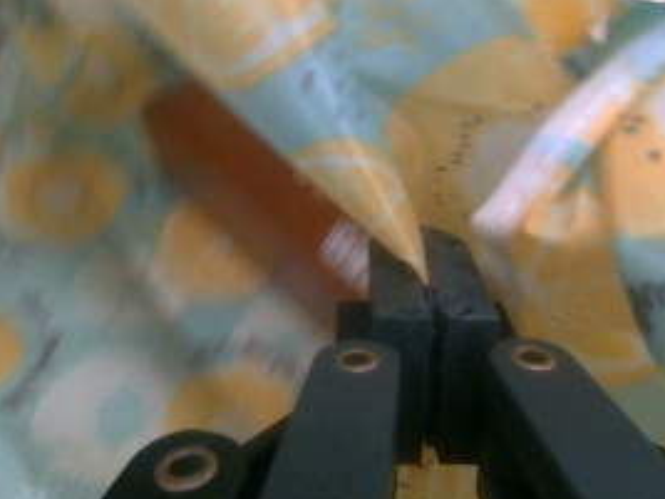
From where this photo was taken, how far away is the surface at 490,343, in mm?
Close to 74 mm.
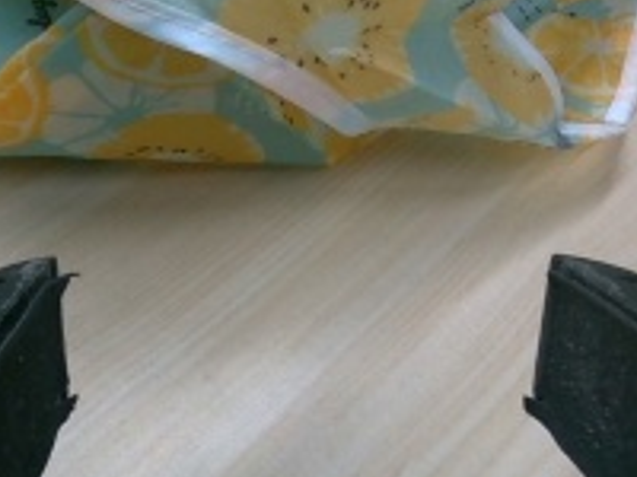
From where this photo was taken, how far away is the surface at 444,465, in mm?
Close to 163 mm.
